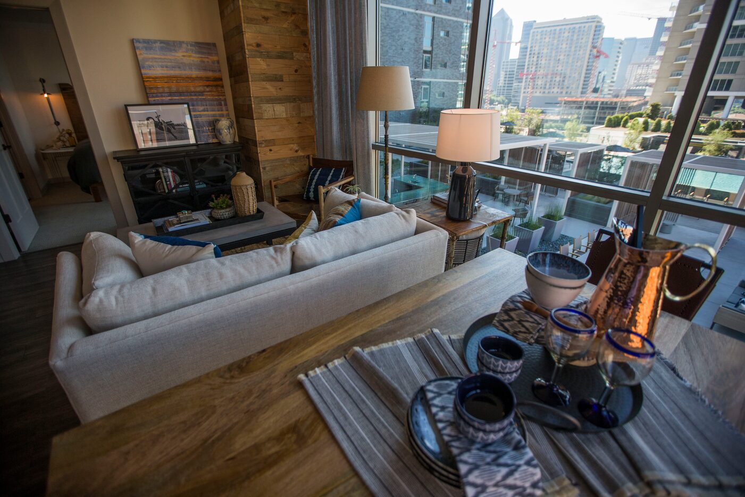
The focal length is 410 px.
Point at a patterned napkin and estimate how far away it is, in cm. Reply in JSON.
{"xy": [526, 318], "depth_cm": 96.0}
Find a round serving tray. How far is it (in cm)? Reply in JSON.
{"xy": [567, 378], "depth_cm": 85.7}
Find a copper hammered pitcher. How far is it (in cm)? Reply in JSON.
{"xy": [640, 286], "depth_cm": 79.8}
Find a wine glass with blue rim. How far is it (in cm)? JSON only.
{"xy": [564, 350], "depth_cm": 77.8}
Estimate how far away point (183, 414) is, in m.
0.795
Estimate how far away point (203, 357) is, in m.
1.170
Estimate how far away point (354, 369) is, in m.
0.882
